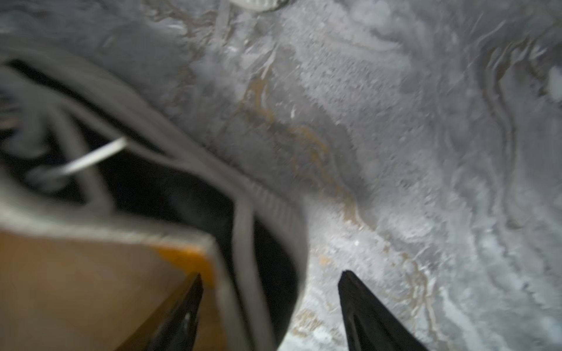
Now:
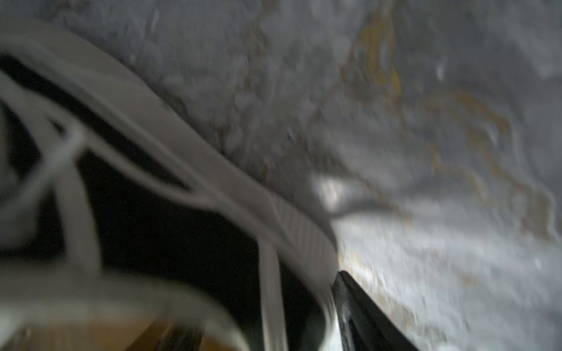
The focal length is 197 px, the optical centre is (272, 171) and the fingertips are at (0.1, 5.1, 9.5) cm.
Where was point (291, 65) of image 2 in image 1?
[208, 94]
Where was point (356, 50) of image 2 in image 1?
[248, 92]
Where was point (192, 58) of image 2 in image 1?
[135, 73]
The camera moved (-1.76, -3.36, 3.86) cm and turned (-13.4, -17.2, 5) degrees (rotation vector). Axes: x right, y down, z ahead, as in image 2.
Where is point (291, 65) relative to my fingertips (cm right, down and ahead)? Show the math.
Same point in image 1: (208, 94)
Lens distortion: small
Without the rotation = (208, 94) rotated by (13.4, 17.2, -5) degrees = (257, 45)
Shift in x = 257 - 291 = -34 px
Pixels from centre = 257 - 272 = -15 px
Depth = (focal length × move right - pixels from centre × move ahead) / shift = (197 × (-1.76) - (-15) × 3.86) / (-34) = (-346.72 - (-57.9)) / (-34) = -288.82 / (-34) = 8.5 cm
Right of the camera ≈ 0.8 cm
Down from the camera ≈ -4.3 cm
Offset = (right, down, depth) - fingertips = (0.8, -4.3, 8.5) - (0.1, 5.1, 9.5) = (0.7, -9.4, -1.0) cm
Between the fingers? no
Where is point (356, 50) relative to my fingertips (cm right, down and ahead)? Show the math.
Same point in image 1: (248, 92)
Lens distortion: small
Without the rotation = (248, 92) rotated by (13.4, 17.2, -5) degrees = (299, 31)
Shift in x = 299 - 356 = -57 px
Pixels from centre = 299 - 272 = 27 px
Depth = (focal length × move right - pixels from centre × move ahead) / shift = (197 × (-1.76) - 27 × 3.86) / (-57) = (-346.72 - 104.22) / (-57) = -450.94 / (-57) = 7.9 cm
Right of the camera ≈ 3.4 cm
Down from the camera ≈ -4.5 cm
Offset = (right, down, depth) - fingertips = (3.4, -4.5, 7.9) - (0.1, 5.1, 9.5) = (3.3, -9.6, -1.6) cm
Between the fingers? no
